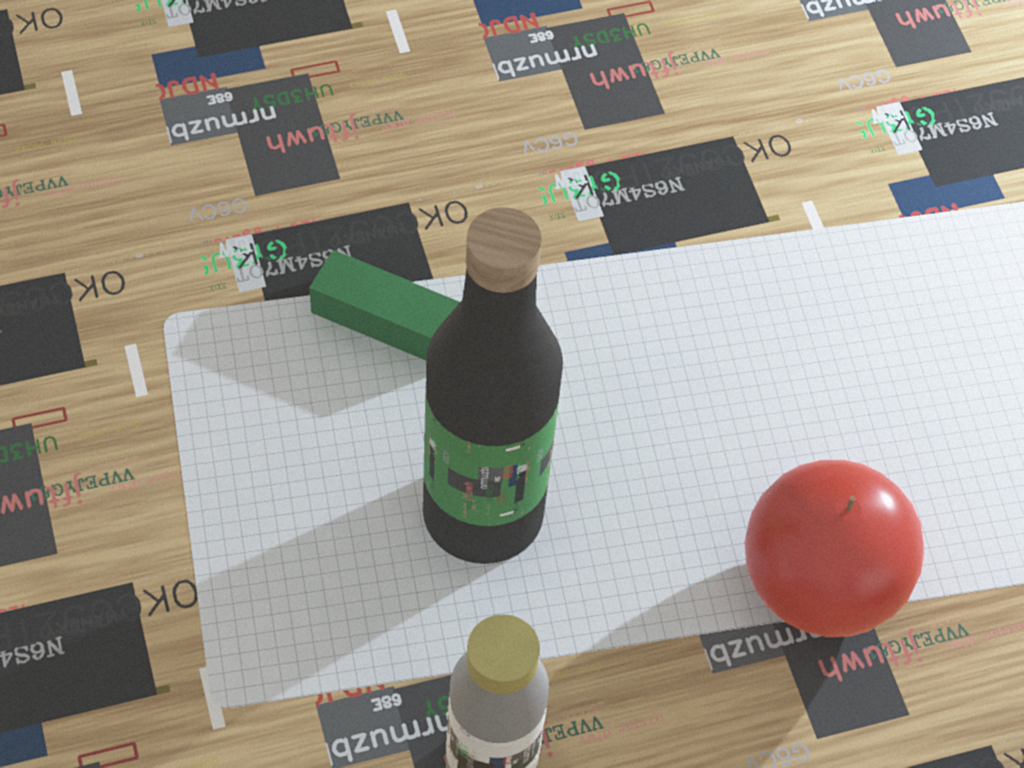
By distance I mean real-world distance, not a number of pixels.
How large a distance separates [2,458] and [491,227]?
12.92 inches

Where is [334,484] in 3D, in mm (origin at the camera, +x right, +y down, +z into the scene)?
(-88, 50, 1065)

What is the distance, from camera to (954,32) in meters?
1.237

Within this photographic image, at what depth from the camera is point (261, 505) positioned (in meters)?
1.057

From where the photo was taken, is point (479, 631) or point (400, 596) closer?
point (479, 631)

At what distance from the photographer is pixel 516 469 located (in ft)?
3.184

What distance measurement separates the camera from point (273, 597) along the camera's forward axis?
40.61 inches

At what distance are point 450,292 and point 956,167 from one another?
29.1 cm

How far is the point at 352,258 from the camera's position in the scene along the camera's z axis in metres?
1.107

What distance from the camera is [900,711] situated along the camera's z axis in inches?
40.02

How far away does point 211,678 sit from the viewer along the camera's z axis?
100.8cm

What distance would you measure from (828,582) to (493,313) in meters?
0.213

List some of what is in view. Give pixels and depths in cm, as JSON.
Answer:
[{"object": "block", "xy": [378, 304], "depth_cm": 109.4}]

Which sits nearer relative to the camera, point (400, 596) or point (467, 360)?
point (467, 360)

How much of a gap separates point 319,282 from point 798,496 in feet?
0.897

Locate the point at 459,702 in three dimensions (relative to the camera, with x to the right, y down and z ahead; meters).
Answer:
(-0.022, 0.134, 0.909)

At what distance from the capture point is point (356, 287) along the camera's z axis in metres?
1.098

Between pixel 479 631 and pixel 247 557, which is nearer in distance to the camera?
pixel 479 631
